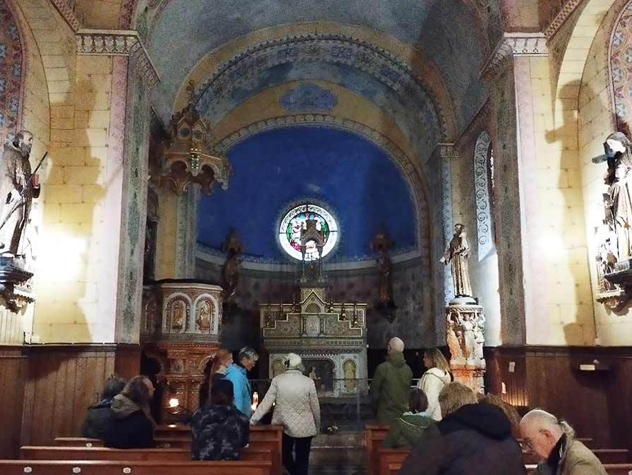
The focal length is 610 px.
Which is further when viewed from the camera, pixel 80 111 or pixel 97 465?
pixel 80 111

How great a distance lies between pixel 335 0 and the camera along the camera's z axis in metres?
14.7

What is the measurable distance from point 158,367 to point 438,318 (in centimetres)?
709

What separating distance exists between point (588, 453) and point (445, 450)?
3.26 ft

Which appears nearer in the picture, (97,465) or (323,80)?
(97,465)

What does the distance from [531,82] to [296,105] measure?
9.94 metres

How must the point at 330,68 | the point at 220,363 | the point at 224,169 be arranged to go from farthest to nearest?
1. the point at 330,68
2. the point at 224,169
3. the point at 220,363

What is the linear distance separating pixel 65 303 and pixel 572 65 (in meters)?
8.43

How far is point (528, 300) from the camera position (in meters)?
9.10

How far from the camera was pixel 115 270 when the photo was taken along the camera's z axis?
9101mm

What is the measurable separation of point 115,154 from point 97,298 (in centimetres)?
223

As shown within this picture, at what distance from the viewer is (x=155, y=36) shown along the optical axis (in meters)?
11.8

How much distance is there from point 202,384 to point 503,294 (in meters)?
5.83

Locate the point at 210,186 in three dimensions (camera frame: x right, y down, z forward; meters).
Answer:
(-2.20, -1.06, 12.71)

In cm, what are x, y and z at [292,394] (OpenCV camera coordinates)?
(-25, 166, 647)

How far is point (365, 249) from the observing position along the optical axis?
19.8m

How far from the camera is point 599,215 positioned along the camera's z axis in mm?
8891

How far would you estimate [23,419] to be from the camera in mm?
8353

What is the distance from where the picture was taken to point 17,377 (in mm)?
8065

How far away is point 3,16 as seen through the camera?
339 inches

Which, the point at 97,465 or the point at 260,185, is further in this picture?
the point at 260,185

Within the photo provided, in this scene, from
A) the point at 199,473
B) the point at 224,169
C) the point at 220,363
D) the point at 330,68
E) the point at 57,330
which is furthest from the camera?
the point at 330,68

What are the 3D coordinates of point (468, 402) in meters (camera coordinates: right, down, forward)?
(0.96, 1.03, 3.86)
